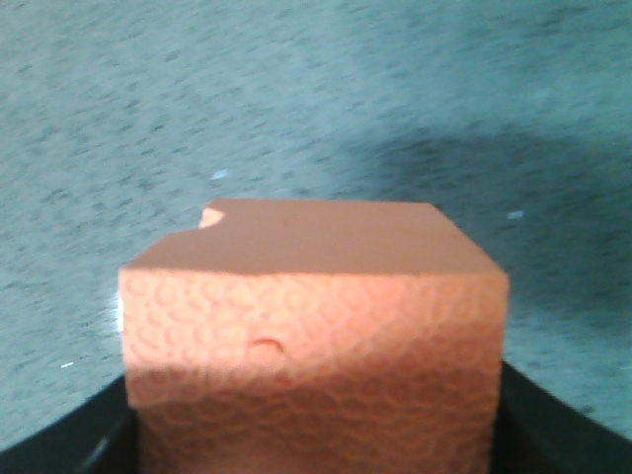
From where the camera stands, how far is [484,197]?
0.205 meters

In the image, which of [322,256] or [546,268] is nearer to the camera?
[322,256]

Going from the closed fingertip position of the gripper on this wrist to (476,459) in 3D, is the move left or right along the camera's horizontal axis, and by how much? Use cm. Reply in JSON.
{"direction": "right", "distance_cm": 1.8}

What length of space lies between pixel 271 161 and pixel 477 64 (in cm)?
9.6

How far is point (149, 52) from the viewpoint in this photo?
0.739ft

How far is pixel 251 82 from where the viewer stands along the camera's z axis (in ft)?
0.717

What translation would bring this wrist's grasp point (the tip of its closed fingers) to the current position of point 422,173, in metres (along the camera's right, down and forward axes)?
(0.044, -0.054, 0.092)

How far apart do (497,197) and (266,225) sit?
139 mm

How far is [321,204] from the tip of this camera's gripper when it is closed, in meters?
0.037

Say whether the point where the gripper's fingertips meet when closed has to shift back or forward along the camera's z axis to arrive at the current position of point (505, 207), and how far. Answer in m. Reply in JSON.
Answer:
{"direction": "forward", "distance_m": 0.088}

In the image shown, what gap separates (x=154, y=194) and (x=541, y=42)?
18.0cm

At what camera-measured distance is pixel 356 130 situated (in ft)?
0.697

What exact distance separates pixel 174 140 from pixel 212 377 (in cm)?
17.0

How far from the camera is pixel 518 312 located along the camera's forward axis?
0.673 ft

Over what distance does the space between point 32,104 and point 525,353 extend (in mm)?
252

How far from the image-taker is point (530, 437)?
2.61 inches

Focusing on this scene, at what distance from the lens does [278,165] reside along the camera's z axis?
21.8 centimetres

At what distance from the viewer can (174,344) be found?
0.074m

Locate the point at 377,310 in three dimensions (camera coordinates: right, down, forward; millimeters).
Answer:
(10, 13, 73)

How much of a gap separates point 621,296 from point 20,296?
27.3cm

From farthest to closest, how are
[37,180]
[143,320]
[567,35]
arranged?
[37,180], [567,35], [143,320]

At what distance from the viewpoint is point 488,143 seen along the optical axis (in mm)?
204

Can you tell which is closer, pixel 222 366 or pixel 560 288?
pixel 222 366

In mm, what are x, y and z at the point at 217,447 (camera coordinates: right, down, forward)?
(-14, 34, 74)

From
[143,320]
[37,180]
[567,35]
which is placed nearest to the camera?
[143,320]

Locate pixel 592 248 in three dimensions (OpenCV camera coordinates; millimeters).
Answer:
(114, 9, 200)
